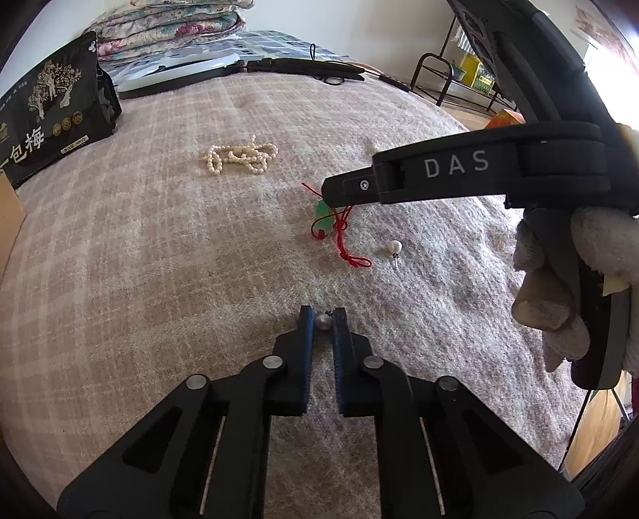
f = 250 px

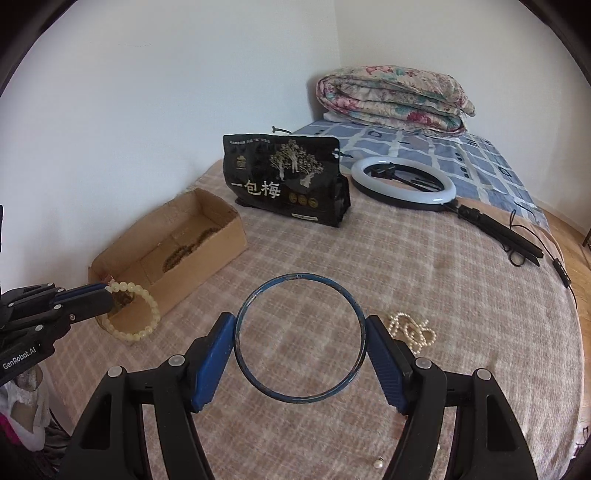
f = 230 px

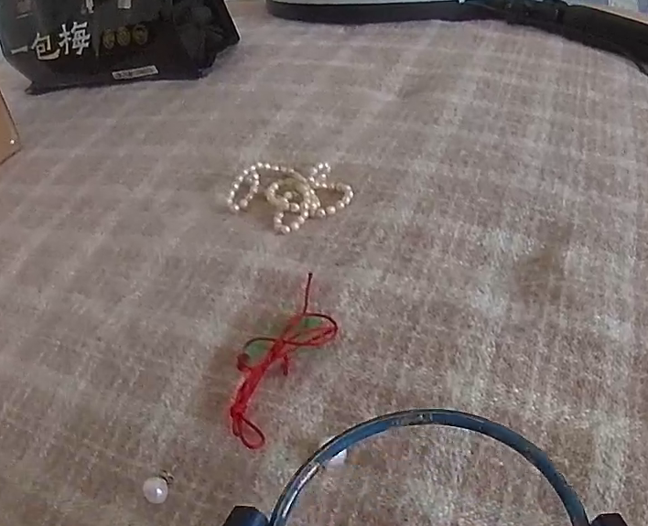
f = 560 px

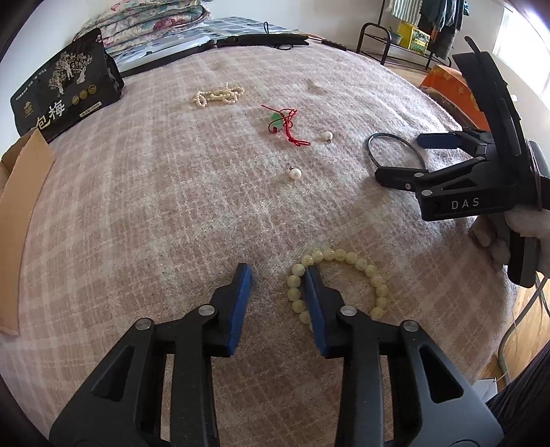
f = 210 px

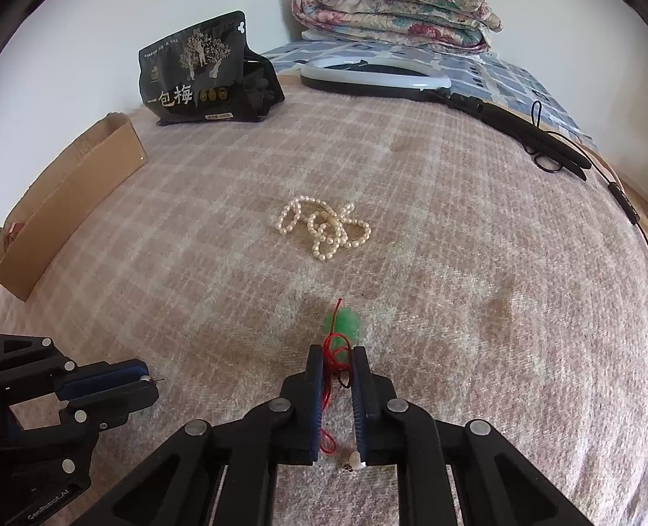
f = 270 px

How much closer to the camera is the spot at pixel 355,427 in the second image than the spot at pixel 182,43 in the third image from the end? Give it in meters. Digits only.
0.231

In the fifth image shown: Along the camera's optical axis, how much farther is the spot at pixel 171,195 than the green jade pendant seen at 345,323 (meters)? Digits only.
0.084

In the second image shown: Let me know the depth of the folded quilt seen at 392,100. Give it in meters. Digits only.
0.776

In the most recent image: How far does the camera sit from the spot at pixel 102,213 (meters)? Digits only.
0.223

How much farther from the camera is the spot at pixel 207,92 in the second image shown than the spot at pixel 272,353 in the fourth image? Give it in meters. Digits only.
0.383

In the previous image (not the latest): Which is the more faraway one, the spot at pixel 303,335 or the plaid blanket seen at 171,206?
plaid blanket seen at 171,206

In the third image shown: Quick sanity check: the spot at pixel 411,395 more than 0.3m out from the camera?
no

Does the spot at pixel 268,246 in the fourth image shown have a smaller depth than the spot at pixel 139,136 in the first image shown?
yes

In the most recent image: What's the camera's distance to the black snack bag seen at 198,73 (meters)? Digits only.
0.260

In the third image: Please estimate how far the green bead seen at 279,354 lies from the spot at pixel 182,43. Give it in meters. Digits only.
0.301

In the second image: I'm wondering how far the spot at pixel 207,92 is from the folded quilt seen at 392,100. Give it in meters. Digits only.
0.776

